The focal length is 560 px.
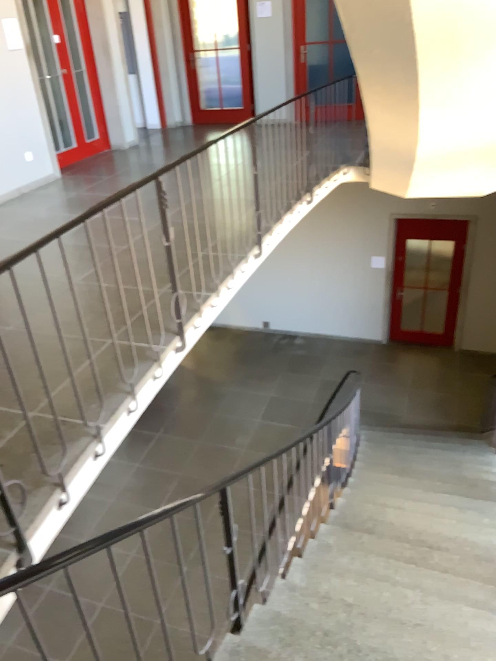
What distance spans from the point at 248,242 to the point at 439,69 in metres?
1.76

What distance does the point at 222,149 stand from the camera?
3.48 meters

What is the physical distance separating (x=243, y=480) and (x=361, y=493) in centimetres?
247

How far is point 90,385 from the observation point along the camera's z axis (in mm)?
2752

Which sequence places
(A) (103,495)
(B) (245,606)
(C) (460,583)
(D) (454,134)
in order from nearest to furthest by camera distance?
(A) (103,495), (B) (245,606), (C) (460,583), (D) (454,134)

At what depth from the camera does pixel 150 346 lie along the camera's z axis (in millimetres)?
3113

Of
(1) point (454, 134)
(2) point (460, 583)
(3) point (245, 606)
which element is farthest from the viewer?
(1) point (454, 134)

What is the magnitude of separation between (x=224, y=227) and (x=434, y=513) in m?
2.79

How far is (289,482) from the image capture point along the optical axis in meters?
3.07

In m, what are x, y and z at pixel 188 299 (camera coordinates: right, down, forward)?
(-0.38, -0.15, 3.60)

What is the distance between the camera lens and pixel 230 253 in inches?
156

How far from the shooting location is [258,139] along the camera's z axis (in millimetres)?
4062

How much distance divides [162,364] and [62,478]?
956 millimetres

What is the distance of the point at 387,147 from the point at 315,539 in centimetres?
291

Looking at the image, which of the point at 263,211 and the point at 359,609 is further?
the point at 263,211

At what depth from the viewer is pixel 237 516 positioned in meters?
2.54

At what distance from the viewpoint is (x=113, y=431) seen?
248 centimetres

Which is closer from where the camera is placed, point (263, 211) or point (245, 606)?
point (245, 606)

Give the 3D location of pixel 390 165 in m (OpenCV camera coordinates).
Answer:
(1.19, -1.31, 4.61)

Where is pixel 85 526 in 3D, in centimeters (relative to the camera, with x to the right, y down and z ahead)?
(-65, 82, 223)

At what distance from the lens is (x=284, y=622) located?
8.84 ft

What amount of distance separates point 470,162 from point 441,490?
9.18 feet
